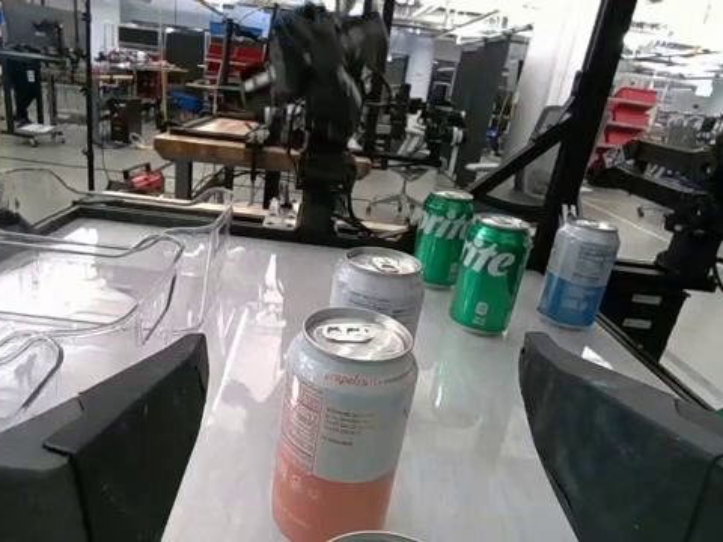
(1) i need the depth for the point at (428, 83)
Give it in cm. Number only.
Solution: 345.2
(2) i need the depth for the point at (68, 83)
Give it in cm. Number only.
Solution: 369.5
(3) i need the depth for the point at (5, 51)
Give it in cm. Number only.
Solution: 345.6
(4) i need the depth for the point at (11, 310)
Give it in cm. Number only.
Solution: 43.7
